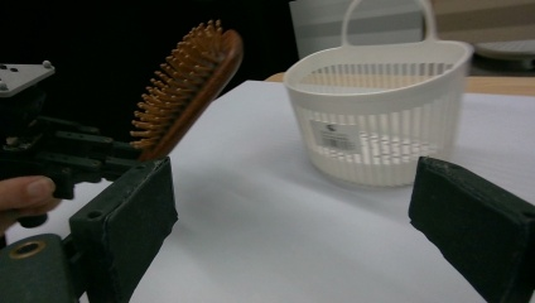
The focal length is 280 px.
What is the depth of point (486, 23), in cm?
110.5
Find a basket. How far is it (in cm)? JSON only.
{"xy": [379, 114], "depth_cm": 20.6}
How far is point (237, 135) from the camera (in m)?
0.427
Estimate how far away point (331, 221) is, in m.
0.239
